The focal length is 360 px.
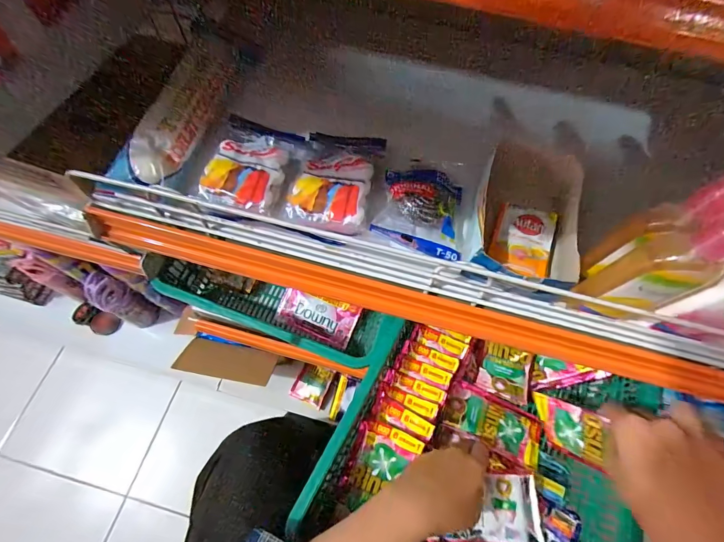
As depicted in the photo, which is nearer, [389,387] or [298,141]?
[298,141]

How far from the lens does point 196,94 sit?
0.329 metres

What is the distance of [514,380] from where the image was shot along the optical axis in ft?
1.511

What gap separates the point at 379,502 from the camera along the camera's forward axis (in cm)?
31.4

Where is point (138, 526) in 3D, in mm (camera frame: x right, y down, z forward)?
(-723, 830, 1161)

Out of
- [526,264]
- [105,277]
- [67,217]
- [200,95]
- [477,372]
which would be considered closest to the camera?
[526,264]

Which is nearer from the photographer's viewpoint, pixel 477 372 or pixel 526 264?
pixel 526 264

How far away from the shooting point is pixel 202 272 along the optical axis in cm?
52.6

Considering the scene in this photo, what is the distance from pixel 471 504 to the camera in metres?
0.335

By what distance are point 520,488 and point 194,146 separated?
485mm

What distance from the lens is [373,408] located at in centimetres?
41.8

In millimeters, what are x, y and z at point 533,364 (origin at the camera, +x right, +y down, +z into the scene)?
(217, 118, 452)

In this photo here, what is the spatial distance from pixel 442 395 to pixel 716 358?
9.88 inches

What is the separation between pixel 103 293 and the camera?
2.144 feet

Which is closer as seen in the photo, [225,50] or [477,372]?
[225,50]

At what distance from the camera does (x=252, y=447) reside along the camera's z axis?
404mm

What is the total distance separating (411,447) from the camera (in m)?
0.401

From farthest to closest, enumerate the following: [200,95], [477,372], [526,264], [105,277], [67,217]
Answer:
[105,277] > [477,372] > [67,217] > [200,95] > [526,264]

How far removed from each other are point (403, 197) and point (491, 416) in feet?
1.086

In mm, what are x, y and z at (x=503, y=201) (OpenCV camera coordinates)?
(127, -63, 322)

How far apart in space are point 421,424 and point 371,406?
0.061 metres

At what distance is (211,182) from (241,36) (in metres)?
0.170

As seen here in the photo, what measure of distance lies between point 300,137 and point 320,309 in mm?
253
